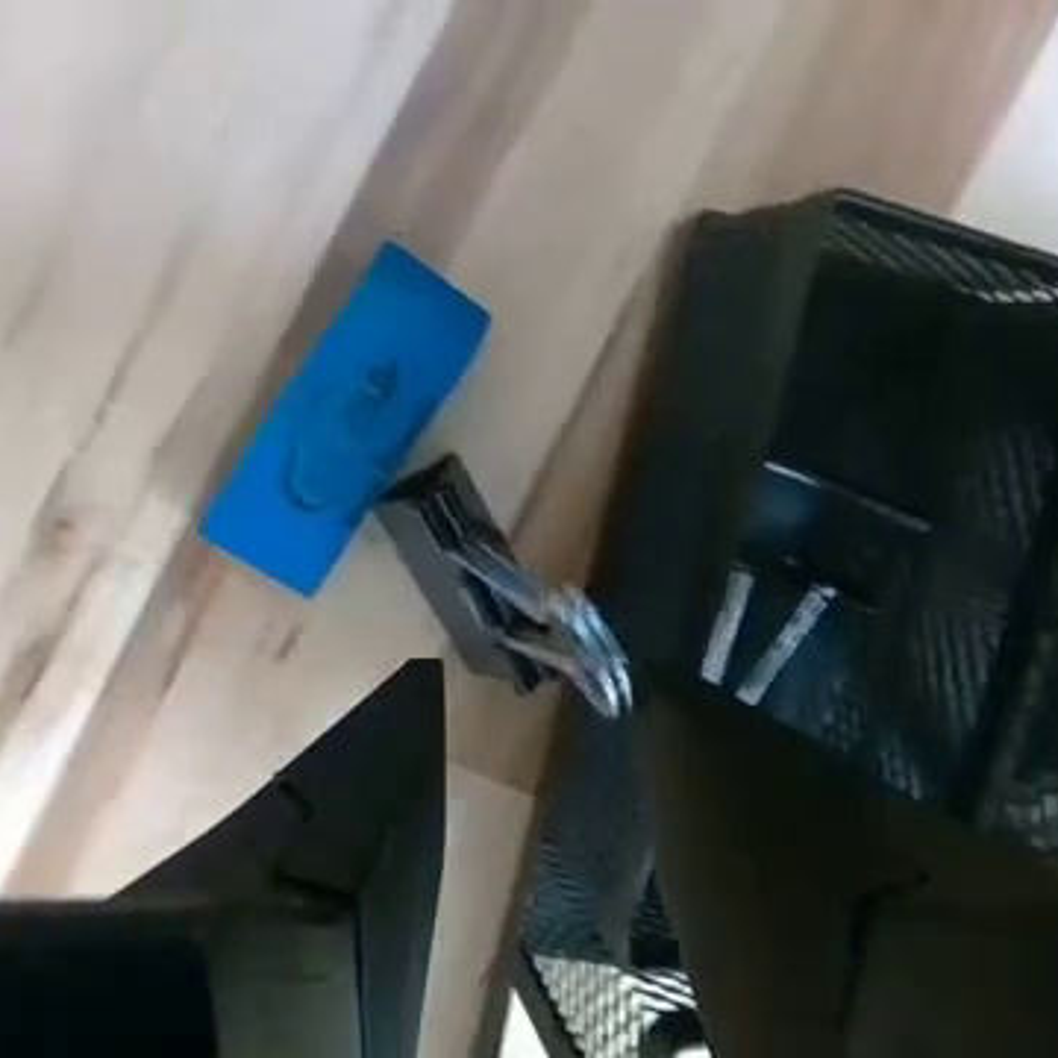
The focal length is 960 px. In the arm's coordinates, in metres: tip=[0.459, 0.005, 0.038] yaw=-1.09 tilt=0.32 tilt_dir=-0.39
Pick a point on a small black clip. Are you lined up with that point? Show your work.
Small black clip: pixel (498, 589)
Spot straight below the gripper: (475, 626)
Gap right in the picture ≈ 0.003 m
Gap up in the picture ≈ 0.005 m
Picture right, in the arm's axes = (cos(yaw), sin(yaw)) = (cos(-1.09), sin(-1.09)) = (0.462, -0.887)
Picture up, in the arm's axes = (-sin(yaw), cos(yaw)) = (0.887, 0.462)
Move = gap right · picture right + gap up · picture up = 0.003 · (0.462, -0.887) + 0.005 · (0.887, 0.462) = (0.006, 0.000) m
Goal = tip + move = (0.459, 0.005) + (0.006, 0.000) = (0.465, 0.005) m
Length of the move = √(0.006² + 0.000²) = 0.006 m
Lined up (within 0.02 m)? 0.006 < 0.02, so yes
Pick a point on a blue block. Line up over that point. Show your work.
Blue block: pixel (348, 418)
Spot straight below the gripper: (475, 626)
Gap right in the picture ≈ -0.018 m
Gap up in the picture ≈ 0.030 m
Picture right, in the arm's axes = (cos(yaw), sin(yaw)) = (cos(-1.09), sin(-1.09)) = (0.462, -0.887)
Picture up, in the arm's axes = (-sin(yaw), cos(yaw)) = (0.887, 0.462)
Move = gap right · picture right + gap up · picture up = -0.018 · (0.462, -0.887) + 0.030 · (0.887, 0.462) = (0.018, 0.030) m
Goal = tip + move = (0.459, 0.005) + (0.018, 0.030) = (0.477, 0.035) m
Length of the move = √(0.018² + 0.030²) = 0.035 m
Lined up before the move (within 0.02 m)? 0.035 ≥ 0.02, so no
